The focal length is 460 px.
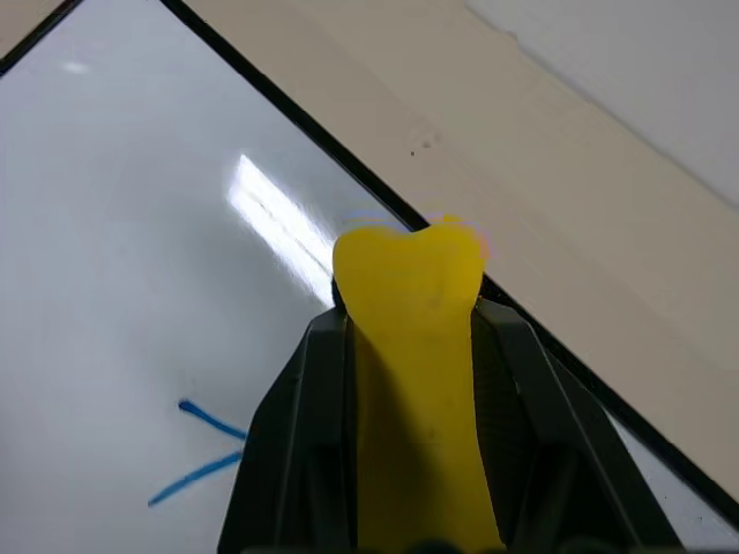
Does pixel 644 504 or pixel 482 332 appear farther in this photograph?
pixel 482 332

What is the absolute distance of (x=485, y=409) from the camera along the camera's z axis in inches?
3.19

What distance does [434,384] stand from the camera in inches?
3.49

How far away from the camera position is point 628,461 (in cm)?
6.2

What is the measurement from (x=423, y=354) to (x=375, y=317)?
12 mm

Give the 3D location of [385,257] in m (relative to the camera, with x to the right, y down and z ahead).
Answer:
(0.004, -0.004, 0.094)

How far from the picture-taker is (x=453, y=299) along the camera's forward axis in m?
0.091

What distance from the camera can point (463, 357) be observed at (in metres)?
0.089

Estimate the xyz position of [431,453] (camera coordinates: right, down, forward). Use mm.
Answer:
(13, 34, 87)

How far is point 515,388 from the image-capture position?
0.067 meters

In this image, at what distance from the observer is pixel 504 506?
0.073 m

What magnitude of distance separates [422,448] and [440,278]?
33 millimetres

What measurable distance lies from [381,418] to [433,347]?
17 mm

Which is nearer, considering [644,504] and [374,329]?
[644,504]

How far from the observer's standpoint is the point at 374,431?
0.294 feet

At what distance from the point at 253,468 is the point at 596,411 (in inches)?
1.98

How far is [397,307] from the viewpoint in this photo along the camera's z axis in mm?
91

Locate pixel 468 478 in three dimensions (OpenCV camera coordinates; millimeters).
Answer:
(20, 38, 85)

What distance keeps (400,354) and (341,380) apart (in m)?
0.021
